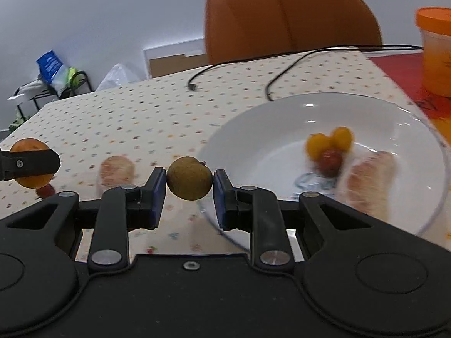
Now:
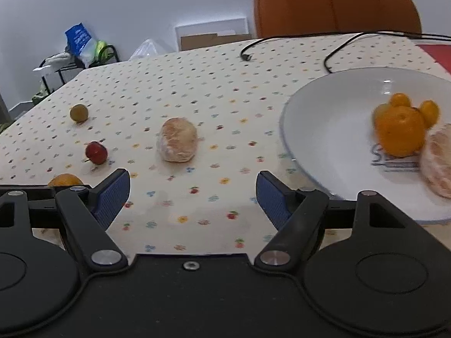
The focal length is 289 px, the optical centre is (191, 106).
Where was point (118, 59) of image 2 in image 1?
[89, 84]
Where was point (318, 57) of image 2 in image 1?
[262, 82]
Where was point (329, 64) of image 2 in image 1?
[271, 89]
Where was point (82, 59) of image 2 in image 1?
[55, 86]
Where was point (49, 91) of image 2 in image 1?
[23, 120]
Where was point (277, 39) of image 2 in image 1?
[226, 64]
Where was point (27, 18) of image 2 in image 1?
[0, 46]
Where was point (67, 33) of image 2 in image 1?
[38, 61]
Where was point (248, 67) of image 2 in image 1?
[193, 97]
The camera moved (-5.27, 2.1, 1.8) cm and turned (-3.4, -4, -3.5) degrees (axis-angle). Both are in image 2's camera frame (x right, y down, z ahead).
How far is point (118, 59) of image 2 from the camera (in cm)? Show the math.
Match in image 1: (89, 84)
Lens distortion: too large to triangulate
Estimated depth: about 201.7 cm
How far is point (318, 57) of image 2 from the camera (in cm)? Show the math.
Match in image 1: (262, 82)
Lens distortion: too large to triangulate
Estimated depth: about 42.0 cm
